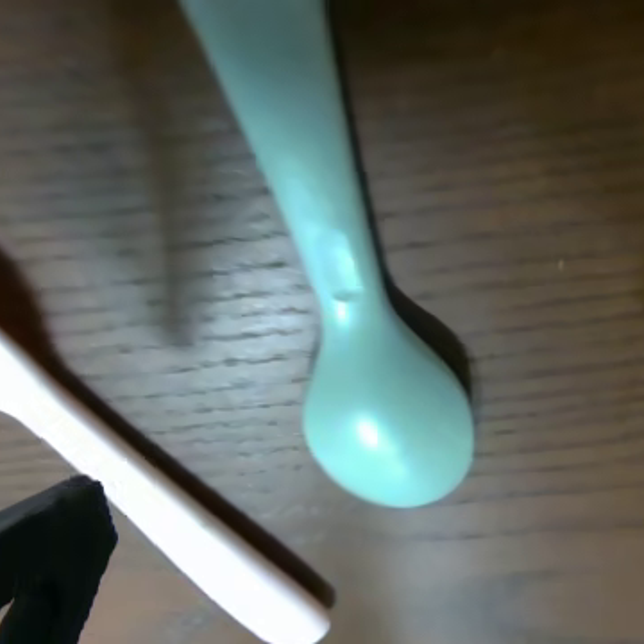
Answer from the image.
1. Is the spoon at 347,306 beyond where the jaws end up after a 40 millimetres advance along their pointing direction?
Nope.
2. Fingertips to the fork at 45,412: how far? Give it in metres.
Roughly 0.072 metres.
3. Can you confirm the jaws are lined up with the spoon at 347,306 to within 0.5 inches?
Nope.
